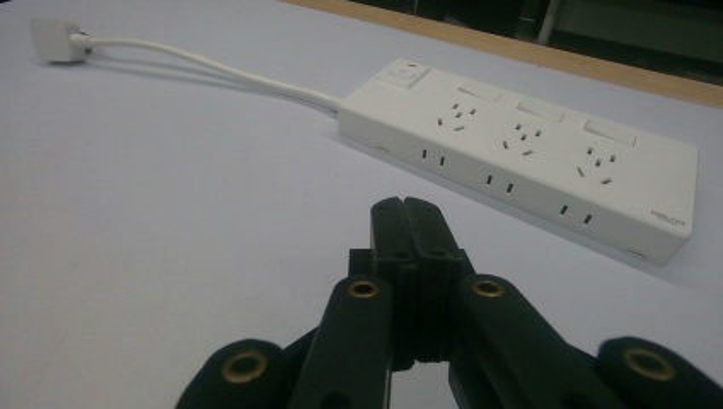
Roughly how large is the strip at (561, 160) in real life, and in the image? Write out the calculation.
True size ≈ 20.9 cm
Endpoints: (363, 84), (693, 212)
Size in pixels = √((693 − 363)² + (212 − 84)²) = 354 px
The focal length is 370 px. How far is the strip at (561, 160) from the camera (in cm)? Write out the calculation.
Distance from the camera = focal length × true size / size in pixels = 370 × 20.9 / 354 = 21.8 cm
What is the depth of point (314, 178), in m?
0.238
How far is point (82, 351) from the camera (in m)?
0.158
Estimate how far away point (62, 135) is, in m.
0.268
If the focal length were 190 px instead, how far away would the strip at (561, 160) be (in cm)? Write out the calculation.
Distance from the camera = focal length × true size / size in pixels = 190 × 20.9 / 354 = 11.2 cm
